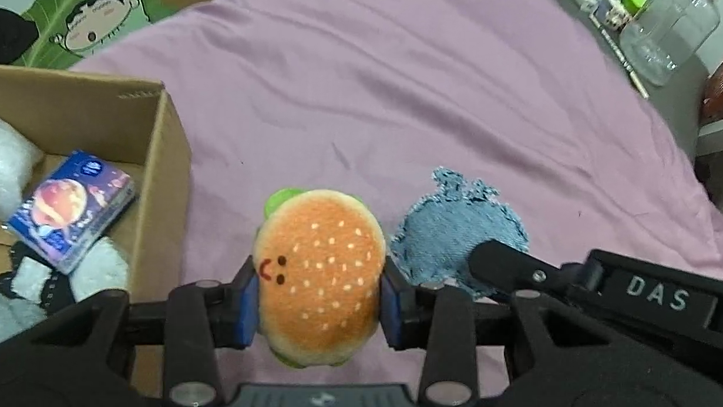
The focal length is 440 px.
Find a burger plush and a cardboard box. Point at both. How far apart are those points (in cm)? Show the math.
Burger plush: pixel (320, 276), depth ≈ 12.2 cm
Cardboard box: pixel (161, 146), depth ≈ 19.5 cm
Gap across the image ≈ 8.4 cm
Depth gap = 19.5 − 12.2 = 7.3 cm
Total distance = √(gap across the image² + depth gap²) = √(8.4² + 7.3²) = 11.1 cm
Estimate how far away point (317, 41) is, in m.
0.348
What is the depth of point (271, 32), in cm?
33.9
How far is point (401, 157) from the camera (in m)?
0.323
